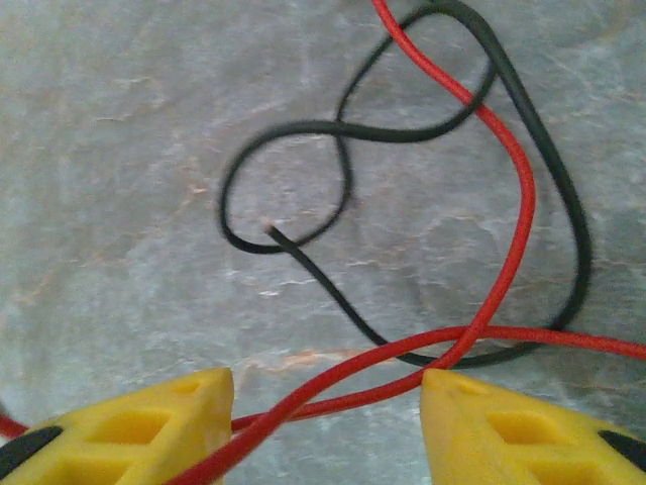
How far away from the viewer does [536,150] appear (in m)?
0.107

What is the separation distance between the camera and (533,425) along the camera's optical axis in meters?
0.070

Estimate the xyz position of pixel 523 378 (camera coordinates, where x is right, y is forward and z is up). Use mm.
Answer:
(54, 108, -38)

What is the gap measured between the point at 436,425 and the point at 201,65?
20.0cm

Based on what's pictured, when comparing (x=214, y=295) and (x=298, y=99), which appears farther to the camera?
(x=214, y=295)

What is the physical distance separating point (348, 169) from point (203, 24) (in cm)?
12.8

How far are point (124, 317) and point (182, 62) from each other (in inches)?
6.26

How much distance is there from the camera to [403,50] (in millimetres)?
131

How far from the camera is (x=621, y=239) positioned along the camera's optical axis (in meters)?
0.095

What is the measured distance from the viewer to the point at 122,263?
0.254m

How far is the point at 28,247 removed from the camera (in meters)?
0.372

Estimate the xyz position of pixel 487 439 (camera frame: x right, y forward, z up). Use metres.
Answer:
(0.025, 0.062, -0.031)

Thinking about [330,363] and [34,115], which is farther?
[34,115]

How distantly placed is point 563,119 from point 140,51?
0.246 meters

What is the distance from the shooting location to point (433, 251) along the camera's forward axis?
12.5 cm

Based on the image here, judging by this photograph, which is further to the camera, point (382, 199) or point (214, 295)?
point (214, 295)

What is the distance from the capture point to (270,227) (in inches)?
6.70

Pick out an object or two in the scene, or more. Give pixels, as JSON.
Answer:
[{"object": "black cable", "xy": [294, 132]}]
